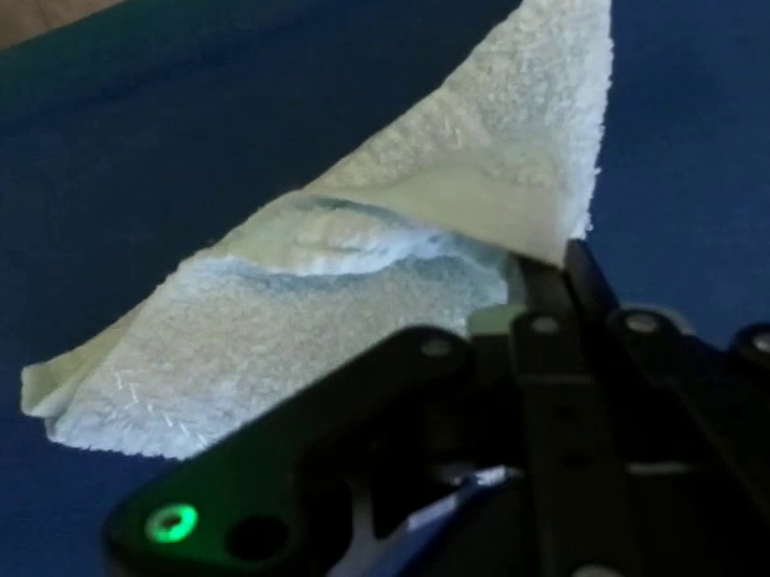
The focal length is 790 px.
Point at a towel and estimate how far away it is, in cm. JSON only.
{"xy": [533, 95], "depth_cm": 18.1}
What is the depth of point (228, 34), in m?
0.238
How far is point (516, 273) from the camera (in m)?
0.153
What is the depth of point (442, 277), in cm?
19.4
